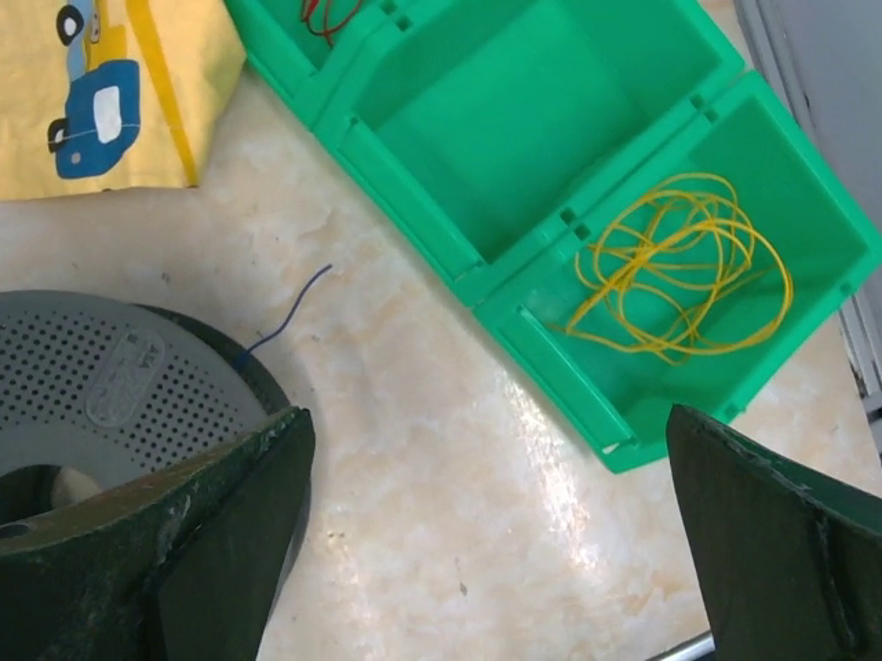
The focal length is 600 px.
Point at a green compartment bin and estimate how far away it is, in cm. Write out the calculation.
Location: (802, 226)
Edges: (558, 405), (825, 164)
Apparent size = √((825 - 558)² + (405 - 164)²) = 360 px
True size ≈ 18.2 cm
Distance = focal length × true size / apparent size = 600 × 18.2 / 360 = 30.3 cm
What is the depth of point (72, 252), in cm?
30.6
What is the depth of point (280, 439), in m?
0.12
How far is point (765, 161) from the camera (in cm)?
30.8
